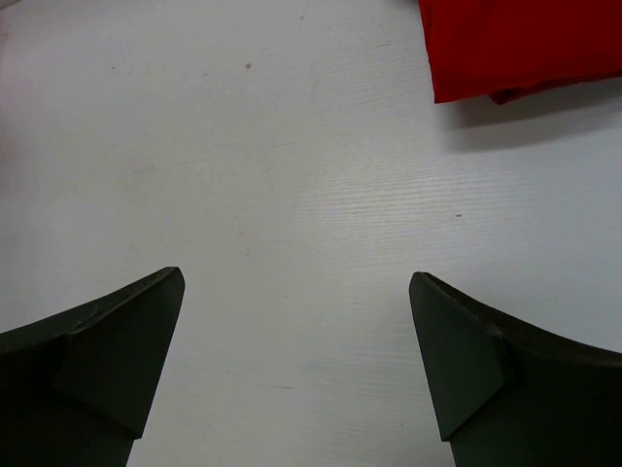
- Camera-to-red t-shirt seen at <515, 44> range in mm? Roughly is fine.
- ~223 millimeters
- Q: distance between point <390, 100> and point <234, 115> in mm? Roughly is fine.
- ~165 millimeters
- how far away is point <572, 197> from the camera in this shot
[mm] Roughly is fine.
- ~273 millimeters
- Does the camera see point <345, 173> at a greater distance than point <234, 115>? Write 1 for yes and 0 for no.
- 0
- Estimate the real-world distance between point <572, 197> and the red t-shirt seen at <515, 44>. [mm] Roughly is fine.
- ~121 millimeters
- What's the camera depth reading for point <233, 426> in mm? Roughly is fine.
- ~353 millimeters
